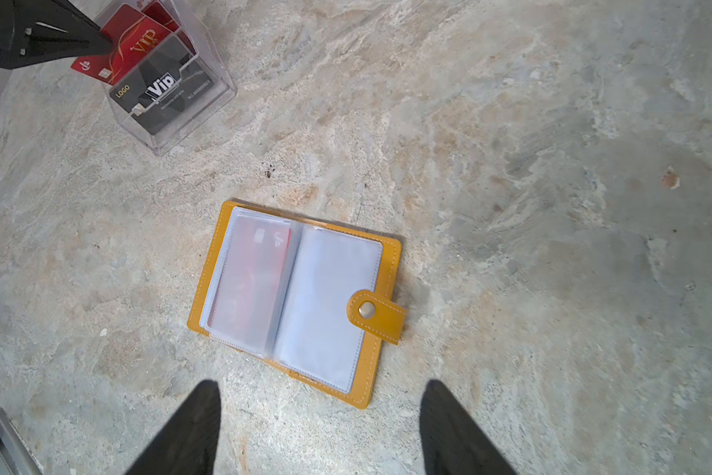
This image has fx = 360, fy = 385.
If the gripper closed right now aiming at the red credit card at column 248, row 283, on which side of the red credit card at column 248, row 283, from the camera's view, would the gripper close, right or left?
=> right
Which direction in the picture, right or left, would the red credit card at column 248, row 283 travel if it were pushed directly toward the gripper?
=> right
